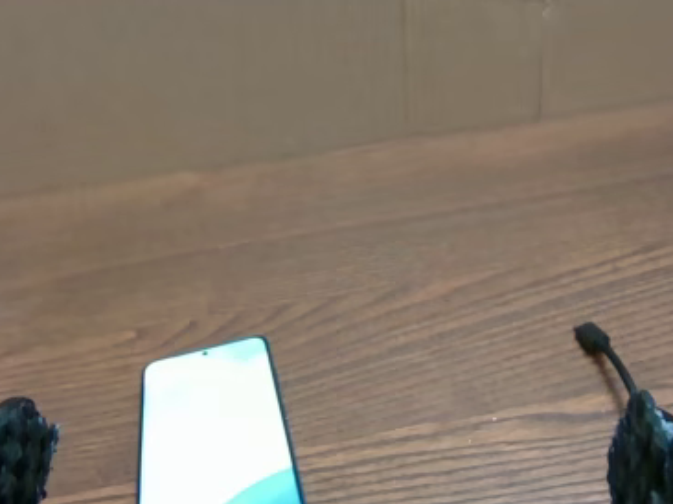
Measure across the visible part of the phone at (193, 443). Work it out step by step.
Actual size ≈ 7.8 cm
Opposite edges: (140, 443), (289, 443)
Size in pixels = 289 − 140 = 149 px
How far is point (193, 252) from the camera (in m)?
0.478
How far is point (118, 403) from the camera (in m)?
0.343
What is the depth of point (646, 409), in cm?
9.2
